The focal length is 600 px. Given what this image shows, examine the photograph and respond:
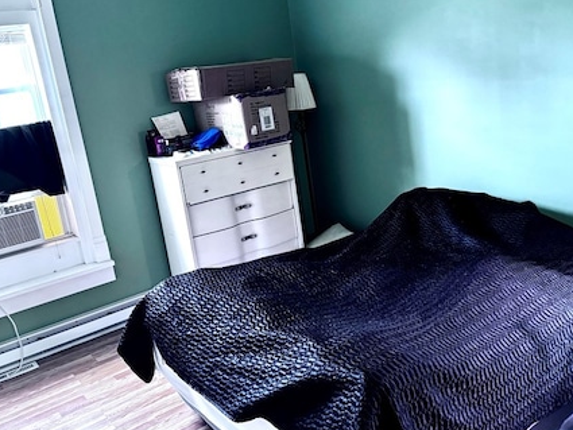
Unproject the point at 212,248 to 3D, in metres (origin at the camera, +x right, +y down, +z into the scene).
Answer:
(-0.43, 0.19, 3.44)

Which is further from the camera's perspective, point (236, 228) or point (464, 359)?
point (236, 228)

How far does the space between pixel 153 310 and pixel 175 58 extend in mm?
1789

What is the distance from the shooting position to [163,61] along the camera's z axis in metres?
3.53

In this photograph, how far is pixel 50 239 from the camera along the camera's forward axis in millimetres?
3352

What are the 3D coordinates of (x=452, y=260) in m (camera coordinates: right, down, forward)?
(0.72, 0.20, 2.57)

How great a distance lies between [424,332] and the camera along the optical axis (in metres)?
1.96

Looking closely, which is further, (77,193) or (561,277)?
(77,193)

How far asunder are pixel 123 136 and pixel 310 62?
1.32 metres

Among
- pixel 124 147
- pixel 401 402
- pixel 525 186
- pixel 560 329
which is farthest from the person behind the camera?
pixel 124 147

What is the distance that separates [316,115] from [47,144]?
1.70 meters

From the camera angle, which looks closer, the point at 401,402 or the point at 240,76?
the point at 401,402

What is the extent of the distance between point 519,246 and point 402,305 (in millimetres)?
729

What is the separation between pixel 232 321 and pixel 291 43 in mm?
2457

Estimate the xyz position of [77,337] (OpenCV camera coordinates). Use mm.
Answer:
(-1192, 700, 3433)

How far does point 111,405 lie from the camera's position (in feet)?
9.02

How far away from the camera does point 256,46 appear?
3860 millimetres

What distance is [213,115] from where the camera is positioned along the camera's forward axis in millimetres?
3519

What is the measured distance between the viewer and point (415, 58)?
3246 millimetres

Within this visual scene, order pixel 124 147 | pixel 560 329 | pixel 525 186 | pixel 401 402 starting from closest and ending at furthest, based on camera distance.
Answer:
pixel 401 402, pixel 560 329, pixel 525 186, pixel 124 147

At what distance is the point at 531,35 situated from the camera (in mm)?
2703

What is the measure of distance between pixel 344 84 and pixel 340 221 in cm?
94

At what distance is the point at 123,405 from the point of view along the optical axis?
108 inches
